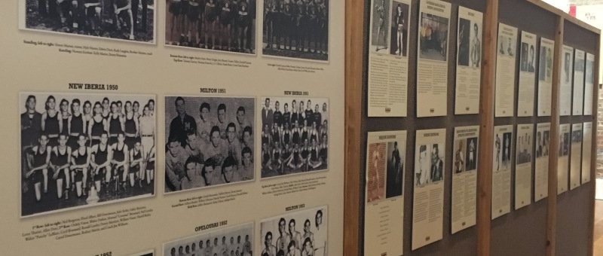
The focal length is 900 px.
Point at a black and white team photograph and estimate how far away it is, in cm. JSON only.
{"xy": [84, 150], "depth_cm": 190.3}
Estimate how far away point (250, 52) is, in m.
2.267
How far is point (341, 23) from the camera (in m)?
2.582
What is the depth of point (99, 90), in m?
1.919
